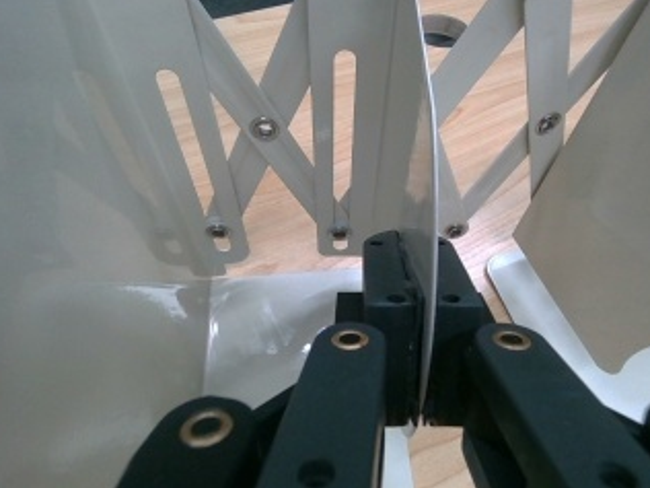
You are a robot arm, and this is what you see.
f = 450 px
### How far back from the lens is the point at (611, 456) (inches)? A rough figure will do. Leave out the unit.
2

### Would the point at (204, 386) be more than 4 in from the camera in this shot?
yes

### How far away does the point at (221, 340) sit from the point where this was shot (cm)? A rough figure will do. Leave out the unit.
21

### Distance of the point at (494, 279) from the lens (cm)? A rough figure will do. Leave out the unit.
23

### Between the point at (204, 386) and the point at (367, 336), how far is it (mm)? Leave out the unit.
152

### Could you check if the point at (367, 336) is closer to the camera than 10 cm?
yes

